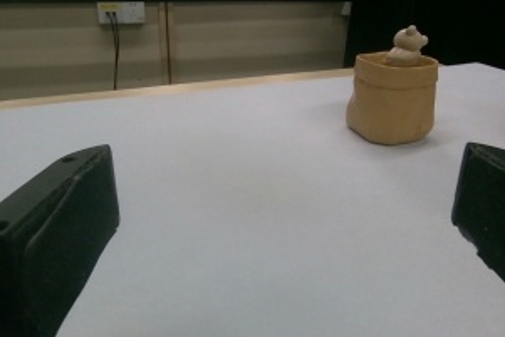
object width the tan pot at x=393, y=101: 7.4 cm
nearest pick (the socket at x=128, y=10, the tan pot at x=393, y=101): the tan pot
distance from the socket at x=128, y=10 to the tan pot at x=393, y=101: 128.1 cm
